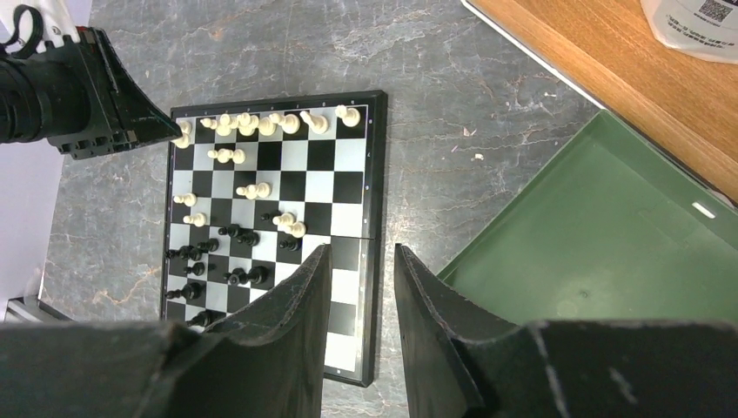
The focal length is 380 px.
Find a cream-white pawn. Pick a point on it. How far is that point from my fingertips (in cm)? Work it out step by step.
Where the fingertips would meet: at (362, 254), depth ≈ 14.9 cm
Cream-white pawn: at (316, 121), depth ≈ 36.2 cm
Ahead = object depth - fingertip depth = 36.2 - 14.9 = 21.3 cm
Right of the fingertips ≈ -4.7 cm
Down from the fingertips ≈ -10.3 cm
Straight-line distance = √(ahead² + right² + down²) = √(21.3² + (-4.7)² + (-10.3)²) = 24.1 cm
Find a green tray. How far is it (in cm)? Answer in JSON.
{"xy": [600, 248], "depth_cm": 29.7}
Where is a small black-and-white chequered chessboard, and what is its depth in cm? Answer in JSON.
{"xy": [321, 169], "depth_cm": 37.9}
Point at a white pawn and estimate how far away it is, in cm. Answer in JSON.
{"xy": [349, 115], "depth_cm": 35.5}
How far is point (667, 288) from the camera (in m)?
0.280
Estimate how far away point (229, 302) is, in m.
0.419
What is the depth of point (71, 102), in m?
0.284
